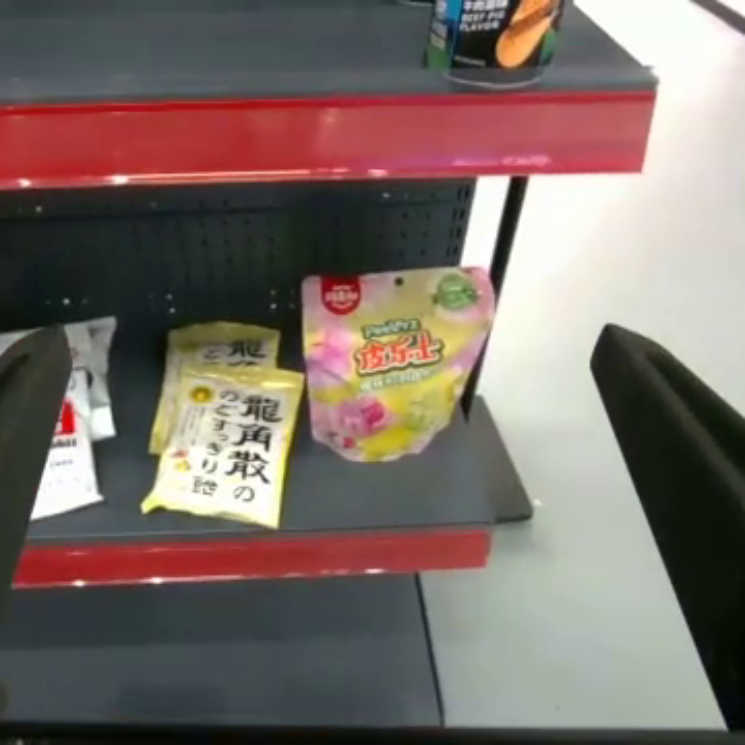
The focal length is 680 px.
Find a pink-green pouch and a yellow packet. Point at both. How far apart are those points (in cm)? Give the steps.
Pink-green pouch: pixel (398, 363), depth ≈ 61.6 cm
Yellow packet: pixel (228, 448), depth ≈ 67.0 cm
Gap across the image ≈ 17.7 cm
Depth gap = 67.0 - 61.6 = 5.4 cm
Straight-line distance = sqrt(gap across the image^2 + depth gap^2) = sqrt(17.7^2 + 5.4^2) = 18.5 cm
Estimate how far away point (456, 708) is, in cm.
102.1
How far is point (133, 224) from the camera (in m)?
0.736
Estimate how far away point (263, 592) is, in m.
1.033
